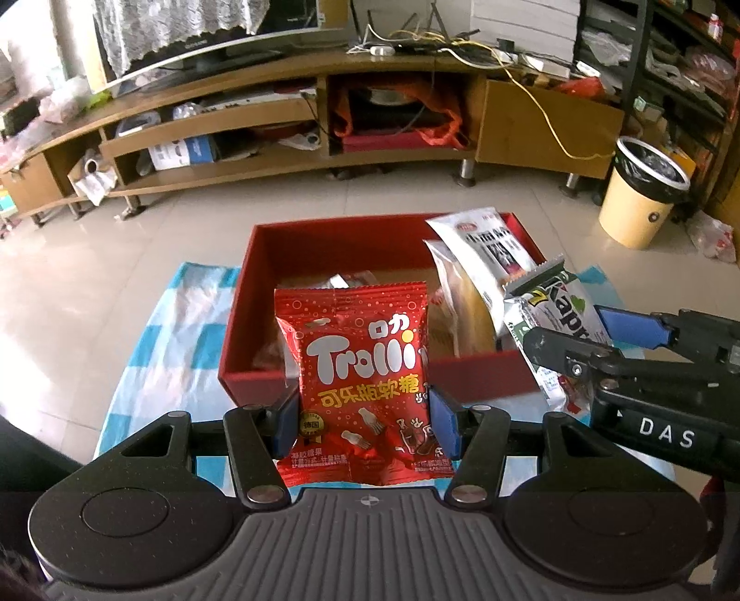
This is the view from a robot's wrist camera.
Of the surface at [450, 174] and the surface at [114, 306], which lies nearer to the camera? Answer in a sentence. Of the surface at [450, 174] and the surface at [114, 306], nearest the camera position is the surface at [114, 306].
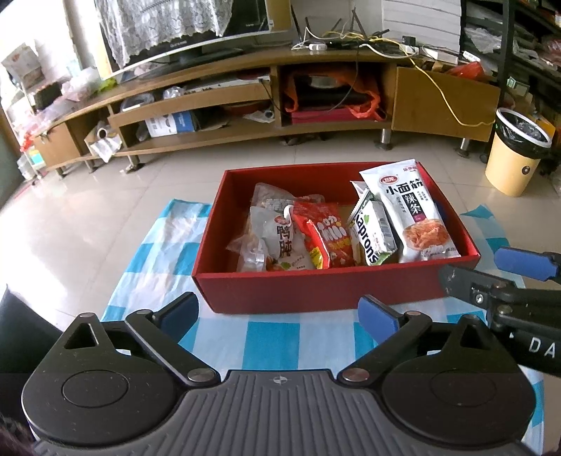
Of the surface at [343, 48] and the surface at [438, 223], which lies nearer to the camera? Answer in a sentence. Of the surface at [343, 48] and the surface at [438, 223], nearest the camera position is the surface at [438, 223].
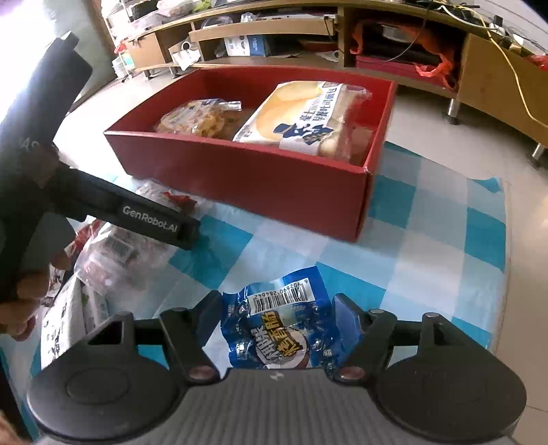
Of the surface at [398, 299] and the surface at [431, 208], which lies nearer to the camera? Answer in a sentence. Of the surface at [398, 299] and the surface at [431, 208], nearest the camera position is the surface at [398, 299].
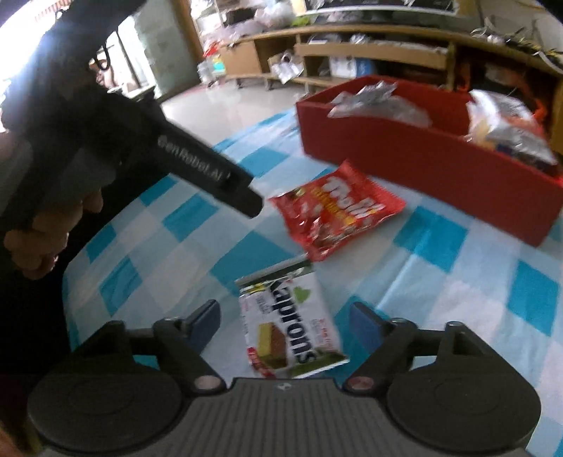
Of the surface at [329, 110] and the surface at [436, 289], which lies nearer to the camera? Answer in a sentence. Of the surface at [329, 110] and the surface at [436, 289], nearest the camera position is the surface at [436, 289].
